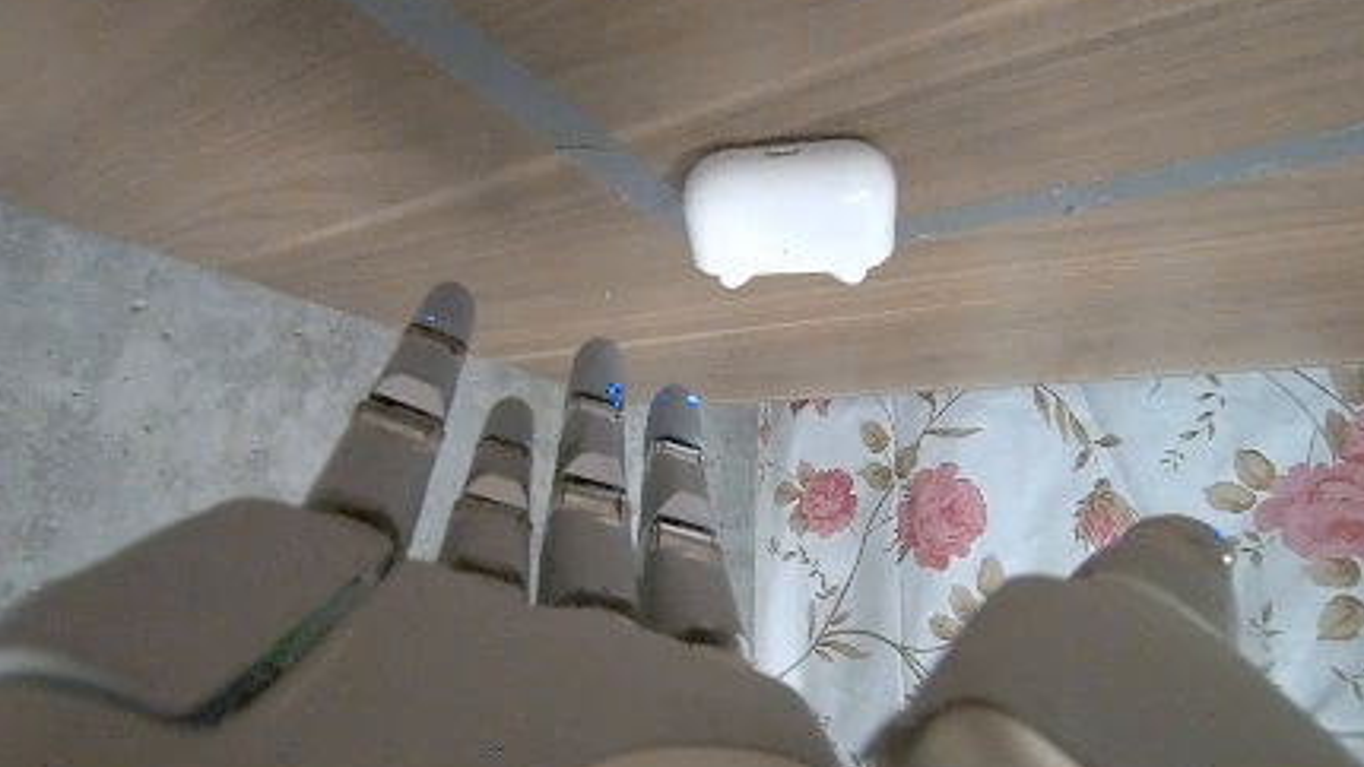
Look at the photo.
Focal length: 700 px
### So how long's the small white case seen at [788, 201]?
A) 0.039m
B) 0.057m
B) 0.057m

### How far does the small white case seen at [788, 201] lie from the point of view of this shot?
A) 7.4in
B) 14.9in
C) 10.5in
A) 7.4in

